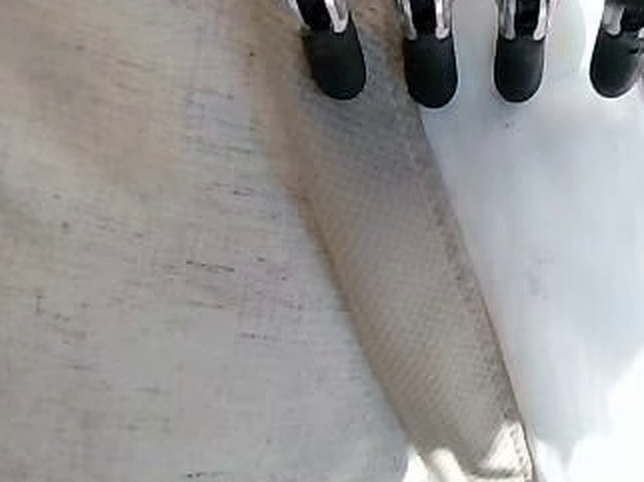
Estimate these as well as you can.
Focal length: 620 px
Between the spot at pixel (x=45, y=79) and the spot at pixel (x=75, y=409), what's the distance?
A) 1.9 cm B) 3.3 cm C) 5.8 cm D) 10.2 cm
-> D) 10.2 cm
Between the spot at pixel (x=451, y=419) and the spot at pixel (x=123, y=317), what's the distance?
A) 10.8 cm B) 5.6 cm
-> A) 10.8 cm
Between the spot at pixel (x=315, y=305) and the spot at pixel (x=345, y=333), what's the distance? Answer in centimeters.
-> 1.4 cm.
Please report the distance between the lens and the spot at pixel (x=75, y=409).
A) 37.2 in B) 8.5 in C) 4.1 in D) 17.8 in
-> B) 8.5 in
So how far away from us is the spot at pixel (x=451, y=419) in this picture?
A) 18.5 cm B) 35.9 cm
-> A) 18.5 cm
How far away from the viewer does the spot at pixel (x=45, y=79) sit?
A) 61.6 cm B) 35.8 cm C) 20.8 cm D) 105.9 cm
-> C) 20.8 cm
